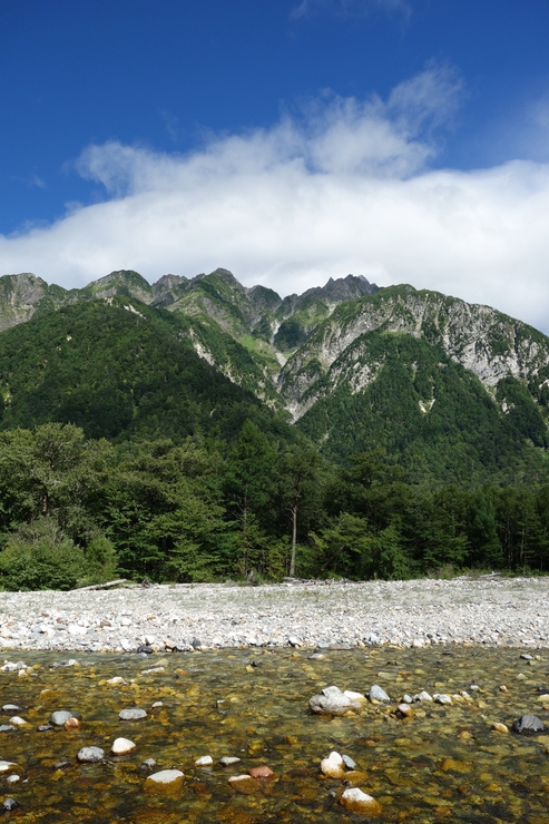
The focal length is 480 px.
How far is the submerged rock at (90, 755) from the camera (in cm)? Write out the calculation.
Endpoints: (76, 754), (105, 754)
True size ≈ 39.3 cm
Apparent size = 105 - 76 = 29 px
Distance = focal length * true size / apparent size = 480 * 39.3 / 29 = 650.5 cm
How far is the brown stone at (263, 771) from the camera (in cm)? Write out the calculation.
Endpoints: (249, 772), (273, 772)
True size ≈ 32.4 cm
Apparent size = 273 - 249 = 24 px
Distance = focal length * true size / apparent size = 480 * 32.4 / 24 = 648.0 cm
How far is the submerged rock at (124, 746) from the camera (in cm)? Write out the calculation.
Endpoints: (111, 746), (135, 746)
True size ≈ 35.0 cm
Apparent size = 135 - 111 = 24 px
Distance = focal length * true size / apparent size = 480 * 35.0 / 24 = 700.0 cm
